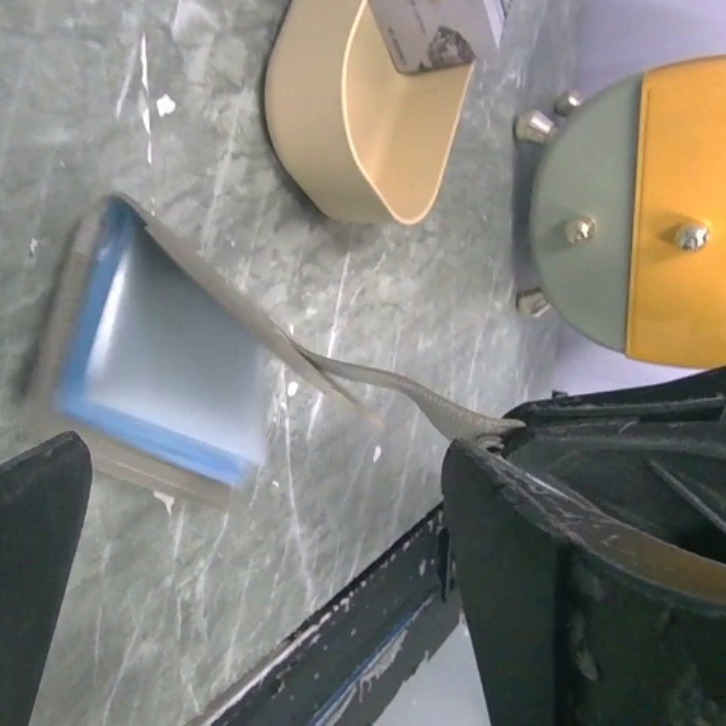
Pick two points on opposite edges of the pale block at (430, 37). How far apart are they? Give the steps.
Actual span ~ 5.7 cm
Opposite edges: (383, 37), (499, 37)
Span in the image = 499 - 383 = 116 px
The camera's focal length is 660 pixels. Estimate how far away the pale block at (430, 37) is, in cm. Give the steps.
Depth = focal length * actual span / span in the image = 660 * 5.7 / 116 = 32.4 cm
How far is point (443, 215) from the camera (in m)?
0.436
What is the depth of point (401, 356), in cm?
41.2
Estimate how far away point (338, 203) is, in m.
0.291
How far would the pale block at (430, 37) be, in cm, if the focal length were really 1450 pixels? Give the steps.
Depth = focal length * actual span / span in the image = 1450 * 5.7 / 116 = 71.2 cm
